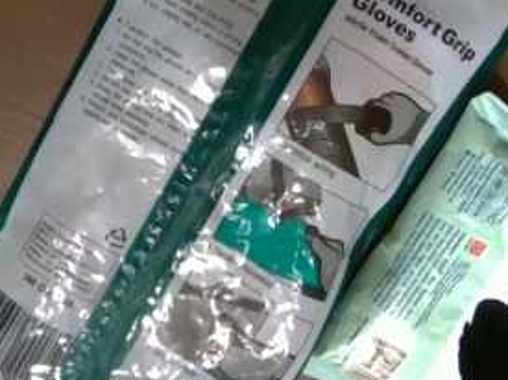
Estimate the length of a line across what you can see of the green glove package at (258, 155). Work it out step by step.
Actual size ~ 12.8 cm
Edges: (84, 47), (376, 229)
Size in the image = sqrt((376 - 84)**2 + (229 - 47)**2) = 344 px
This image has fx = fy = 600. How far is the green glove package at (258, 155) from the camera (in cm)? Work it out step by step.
Depth = focal length * actual size / size in the image = 600 * 12.8 / 344 = 22.3 cm
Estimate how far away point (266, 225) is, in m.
0.222
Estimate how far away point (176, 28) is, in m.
0.220
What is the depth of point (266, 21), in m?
0.214
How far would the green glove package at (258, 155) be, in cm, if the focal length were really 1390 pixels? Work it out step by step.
Depth = focal length * actual size / size in the image = 1390 * 12.8 / 344 = 51.7 cm
